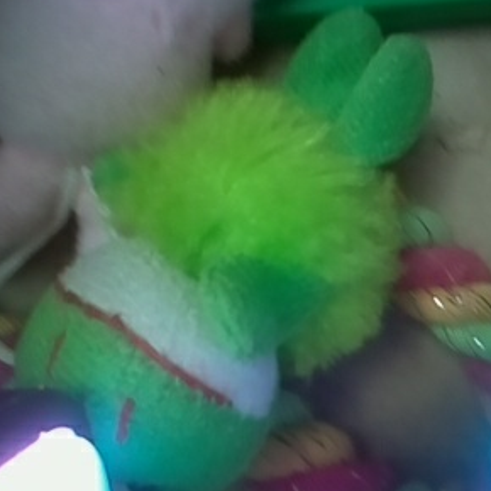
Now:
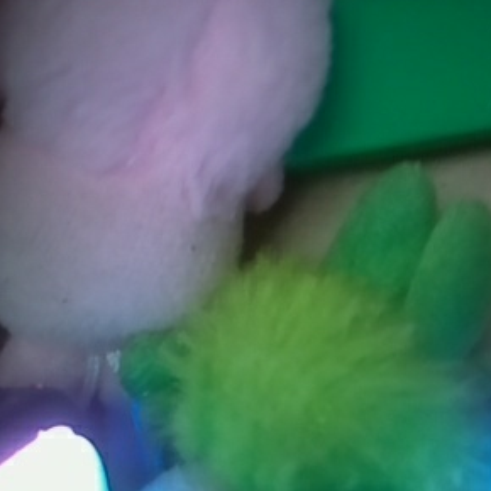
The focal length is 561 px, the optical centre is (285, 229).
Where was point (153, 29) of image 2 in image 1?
out of view
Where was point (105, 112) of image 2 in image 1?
out of view
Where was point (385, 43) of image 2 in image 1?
out of view
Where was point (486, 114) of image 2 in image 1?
out of view
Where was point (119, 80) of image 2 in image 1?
out of view
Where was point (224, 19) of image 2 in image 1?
out of view
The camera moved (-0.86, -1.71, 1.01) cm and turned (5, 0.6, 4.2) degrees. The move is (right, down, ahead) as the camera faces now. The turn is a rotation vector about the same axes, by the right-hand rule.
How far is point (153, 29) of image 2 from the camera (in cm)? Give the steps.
Same point in image 1: out of view, so can't triangulate
Depth by eye ≈ 6.5 cm
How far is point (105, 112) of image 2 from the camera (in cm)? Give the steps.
Same point in image 1: out of view, so can't triangulate
Depth by eye ≈ 6.7 cm
